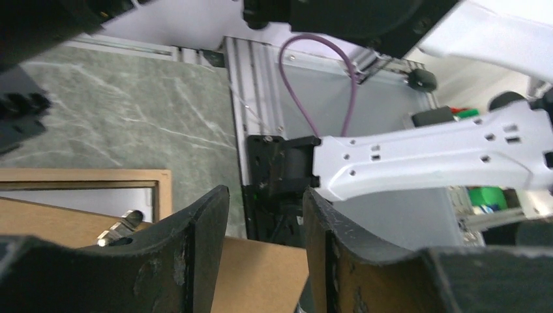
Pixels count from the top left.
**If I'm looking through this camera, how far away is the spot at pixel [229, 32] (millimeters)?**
497

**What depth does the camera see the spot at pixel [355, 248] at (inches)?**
2.8

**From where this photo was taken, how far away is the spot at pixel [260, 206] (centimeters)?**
42.2

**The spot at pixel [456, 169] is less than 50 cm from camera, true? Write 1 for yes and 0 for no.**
1

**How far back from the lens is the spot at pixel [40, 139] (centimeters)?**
33.2

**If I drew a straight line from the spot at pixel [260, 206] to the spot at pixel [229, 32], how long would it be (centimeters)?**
31.0

